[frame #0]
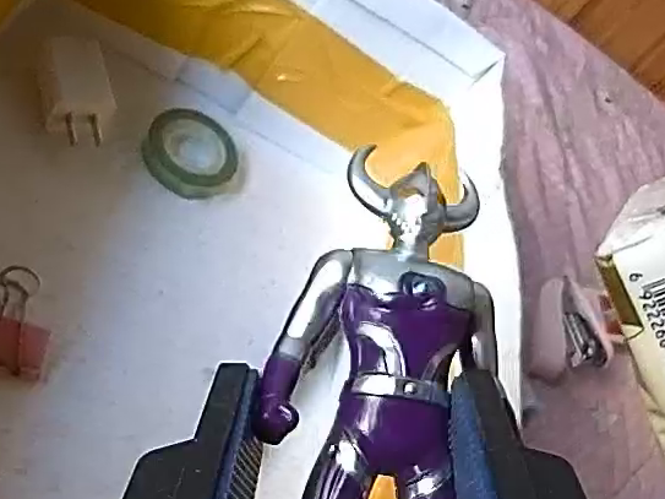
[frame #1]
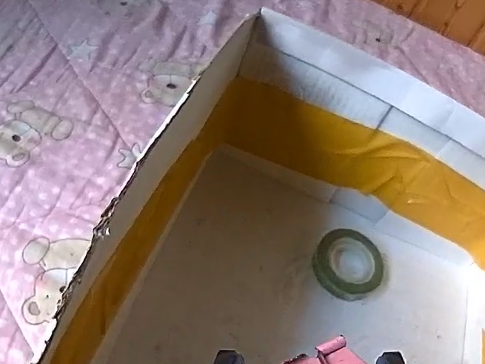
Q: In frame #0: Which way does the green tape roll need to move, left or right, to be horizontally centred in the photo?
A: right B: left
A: A
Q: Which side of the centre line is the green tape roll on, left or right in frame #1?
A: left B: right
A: B
